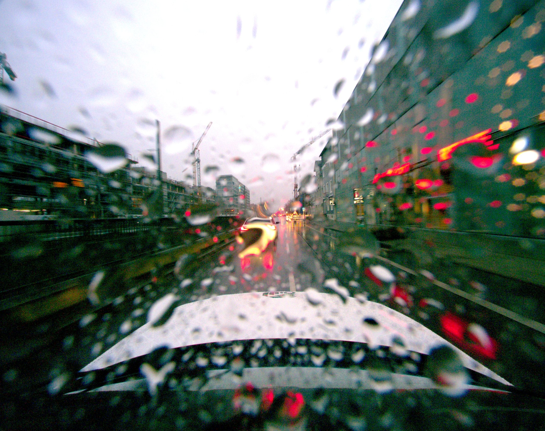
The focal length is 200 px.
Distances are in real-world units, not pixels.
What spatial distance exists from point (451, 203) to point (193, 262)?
1430 cm

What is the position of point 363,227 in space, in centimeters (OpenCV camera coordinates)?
(705, 103, 1641)

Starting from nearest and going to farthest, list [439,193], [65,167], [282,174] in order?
[439,193] → [282,174] → [65,167]

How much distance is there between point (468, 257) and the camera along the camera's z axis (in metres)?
6.52

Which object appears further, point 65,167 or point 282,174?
point 65,167

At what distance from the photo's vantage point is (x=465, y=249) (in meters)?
6.70

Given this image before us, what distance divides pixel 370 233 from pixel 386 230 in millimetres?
1373

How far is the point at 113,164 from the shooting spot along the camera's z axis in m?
12.6

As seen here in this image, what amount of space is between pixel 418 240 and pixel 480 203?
3684mm

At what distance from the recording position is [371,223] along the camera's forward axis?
23.4m

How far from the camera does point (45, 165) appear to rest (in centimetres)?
3840

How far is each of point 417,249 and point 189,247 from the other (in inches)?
342

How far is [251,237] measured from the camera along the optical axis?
31.7 ft

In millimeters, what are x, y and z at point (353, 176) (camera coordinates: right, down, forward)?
(10853, -5236, 28754)

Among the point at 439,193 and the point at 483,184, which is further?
the point at 439,193

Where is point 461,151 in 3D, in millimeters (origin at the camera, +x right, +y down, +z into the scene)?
(9928, -3334, 10921)

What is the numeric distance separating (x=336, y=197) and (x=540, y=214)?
77.7 feet

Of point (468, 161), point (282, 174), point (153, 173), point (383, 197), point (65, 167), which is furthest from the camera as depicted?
point (153, 173)

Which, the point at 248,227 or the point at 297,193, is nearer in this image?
the point at 248,227

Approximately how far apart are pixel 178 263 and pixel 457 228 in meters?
14.6

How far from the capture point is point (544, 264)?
17.2 feet

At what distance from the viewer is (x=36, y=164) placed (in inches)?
1456

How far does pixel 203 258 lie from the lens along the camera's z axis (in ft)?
23.3
